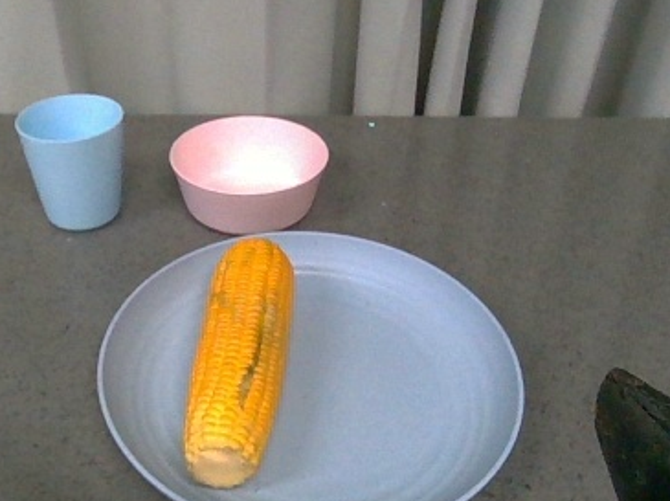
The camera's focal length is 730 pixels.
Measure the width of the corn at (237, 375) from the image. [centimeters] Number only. 4.6
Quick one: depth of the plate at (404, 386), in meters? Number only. 0.410
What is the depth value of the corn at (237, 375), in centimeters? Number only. 35.9
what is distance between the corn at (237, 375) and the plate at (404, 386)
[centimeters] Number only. 10.8
